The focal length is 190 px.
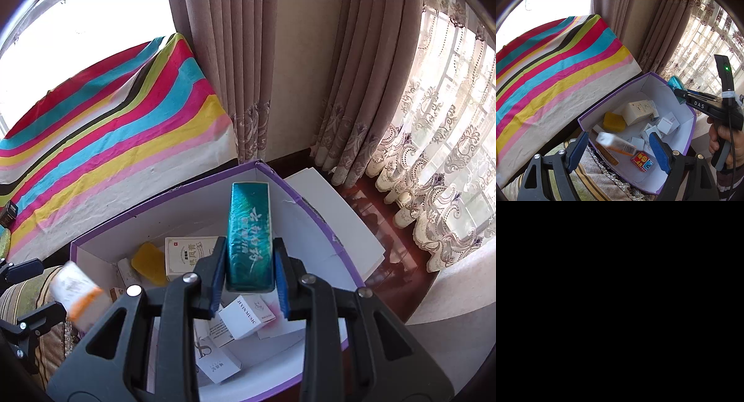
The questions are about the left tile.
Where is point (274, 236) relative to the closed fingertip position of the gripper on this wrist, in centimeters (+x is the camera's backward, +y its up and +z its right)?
(-17.8, -3.6, 3.9)

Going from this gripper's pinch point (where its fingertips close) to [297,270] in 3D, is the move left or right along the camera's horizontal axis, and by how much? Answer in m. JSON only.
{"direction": "right", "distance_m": 0.022}

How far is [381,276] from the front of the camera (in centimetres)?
73.3

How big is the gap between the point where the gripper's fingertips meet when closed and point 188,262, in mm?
122

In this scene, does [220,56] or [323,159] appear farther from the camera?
[323,159]

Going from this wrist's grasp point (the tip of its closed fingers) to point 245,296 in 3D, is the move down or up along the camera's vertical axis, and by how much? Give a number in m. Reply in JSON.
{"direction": "down", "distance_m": 0.078}

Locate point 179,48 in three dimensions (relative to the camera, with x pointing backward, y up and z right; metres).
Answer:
(-0.286, 0.297, -0.146)

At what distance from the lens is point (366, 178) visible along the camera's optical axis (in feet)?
3.04

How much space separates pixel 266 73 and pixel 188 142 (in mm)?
438

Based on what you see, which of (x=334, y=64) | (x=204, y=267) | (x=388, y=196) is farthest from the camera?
(x=388, y=196)

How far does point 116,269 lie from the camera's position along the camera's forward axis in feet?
0.83

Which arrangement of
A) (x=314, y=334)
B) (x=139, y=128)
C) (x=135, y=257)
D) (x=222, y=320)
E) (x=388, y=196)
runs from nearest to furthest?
(x=314, y=334) → (x=222, y=320) → (x=135, y=257) → (x=139, y=128) → (x=388, y=196)

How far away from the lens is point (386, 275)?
0.73 meters

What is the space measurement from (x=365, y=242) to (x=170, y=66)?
0.52 meters

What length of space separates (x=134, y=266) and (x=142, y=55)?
645 mm

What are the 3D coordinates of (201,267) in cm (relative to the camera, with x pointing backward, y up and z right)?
(-8.8, -3.7, -2.5)

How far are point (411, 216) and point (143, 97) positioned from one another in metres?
1.05

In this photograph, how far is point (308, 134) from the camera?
0.96 m

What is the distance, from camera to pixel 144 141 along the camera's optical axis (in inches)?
11.27

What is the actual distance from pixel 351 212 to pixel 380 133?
502 millimetres

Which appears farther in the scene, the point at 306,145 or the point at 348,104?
the point at 306,145

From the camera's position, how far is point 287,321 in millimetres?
197

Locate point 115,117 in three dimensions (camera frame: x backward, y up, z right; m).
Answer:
(-0.355, 0.187, -0.333)

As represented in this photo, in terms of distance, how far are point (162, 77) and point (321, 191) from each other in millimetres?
421

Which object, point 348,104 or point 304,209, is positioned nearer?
point 304,209

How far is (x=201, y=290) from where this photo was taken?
7.3cm

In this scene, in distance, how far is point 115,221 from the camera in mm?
193
